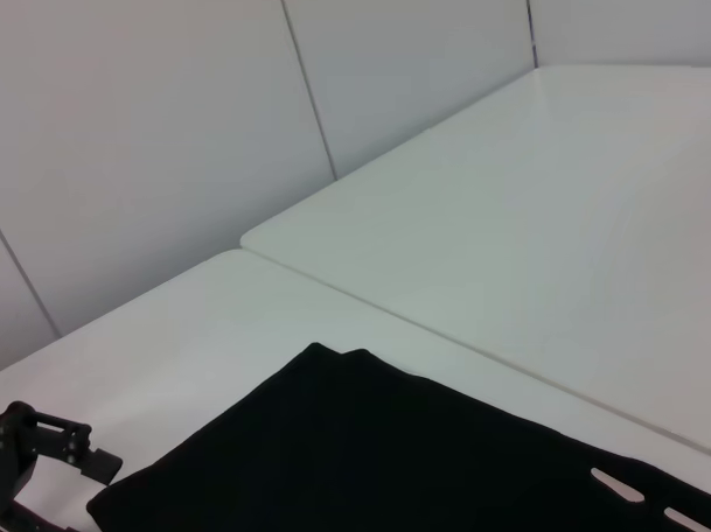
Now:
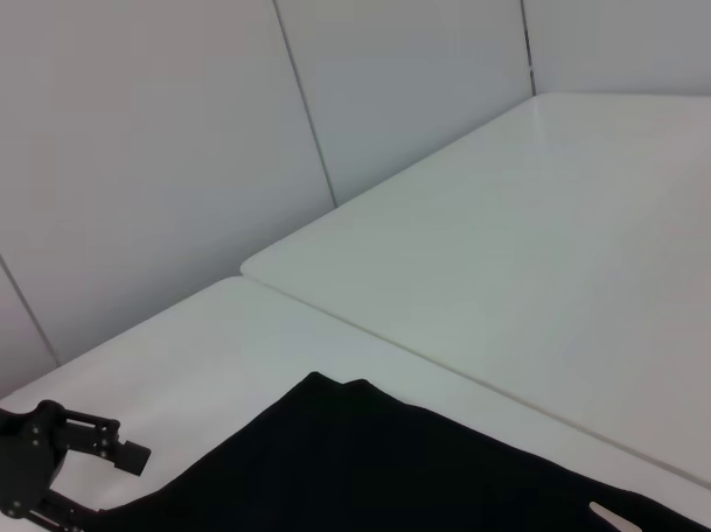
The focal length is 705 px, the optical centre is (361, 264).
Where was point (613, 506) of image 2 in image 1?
[615, 473]
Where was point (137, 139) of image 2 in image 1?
[135, 110]
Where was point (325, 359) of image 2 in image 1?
[326, 331]
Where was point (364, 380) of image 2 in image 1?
[365, 350]
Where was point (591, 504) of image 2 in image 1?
[592, 470]
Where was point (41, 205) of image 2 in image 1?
[39, 178]
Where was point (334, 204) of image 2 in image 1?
[334, 177]
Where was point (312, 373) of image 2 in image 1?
[312, 344]
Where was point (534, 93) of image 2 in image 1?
[536, 66]
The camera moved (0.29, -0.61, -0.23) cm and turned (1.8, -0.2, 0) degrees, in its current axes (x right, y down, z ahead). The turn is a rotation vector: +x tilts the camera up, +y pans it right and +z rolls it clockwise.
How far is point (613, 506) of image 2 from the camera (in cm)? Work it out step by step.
In image 1: (615, 473)
Lens distortion: small
Corrected for the turn = (615, 473) rotated by (-1.8, 0.2, 0) degrees = (620, 498)
Shift in y = 498 - 506 = -8 px, too small to triangulate
Estimated depth ~ 41.5 cm
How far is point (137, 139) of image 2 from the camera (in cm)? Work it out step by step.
In image 1: (135, 110)
Lens distortion: small
Corrected for the turn = (135, 110) rotated by (-1.8, 0.2, 0) degrees = (139, 133)
Shift in y = 133 - 139 = -6 px, too small to triangulate
Estimated depth ~ 82.0 cm
